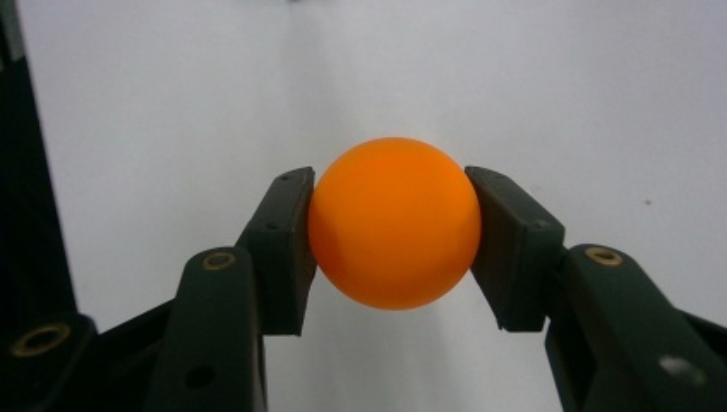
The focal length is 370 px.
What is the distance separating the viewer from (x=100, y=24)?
8.48 inches

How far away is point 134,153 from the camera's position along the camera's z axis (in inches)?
8.18

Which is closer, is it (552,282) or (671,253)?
(552,282)

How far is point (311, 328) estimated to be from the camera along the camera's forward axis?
188mm

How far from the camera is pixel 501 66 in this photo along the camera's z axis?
0.18 meters

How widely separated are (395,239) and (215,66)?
17.1 centimetres

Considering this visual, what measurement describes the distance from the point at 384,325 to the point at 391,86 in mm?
120

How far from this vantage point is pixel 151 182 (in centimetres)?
20.5

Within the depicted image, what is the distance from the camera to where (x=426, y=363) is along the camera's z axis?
180mm

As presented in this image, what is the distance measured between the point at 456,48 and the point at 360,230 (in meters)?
0.14

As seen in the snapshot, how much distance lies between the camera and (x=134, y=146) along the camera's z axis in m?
0.21

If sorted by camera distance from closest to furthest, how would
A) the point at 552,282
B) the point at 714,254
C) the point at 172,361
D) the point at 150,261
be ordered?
the point at 172,361
the point at 552,282
the point at 714,254
the point at 150,261

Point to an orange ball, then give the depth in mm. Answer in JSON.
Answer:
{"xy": [395, 222], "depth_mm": 86}

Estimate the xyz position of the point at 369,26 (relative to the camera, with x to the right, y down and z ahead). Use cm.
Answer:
(0.3, -9.4, 19.4)

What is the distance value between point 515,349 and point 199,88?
0.693 feet

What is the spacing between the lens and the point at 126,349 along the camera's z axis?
64mm

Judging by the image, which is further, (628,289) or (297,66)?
(297,66)

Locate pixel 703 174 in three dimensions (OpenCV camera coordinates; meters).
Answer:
(0.156, -0.014, 0.169)
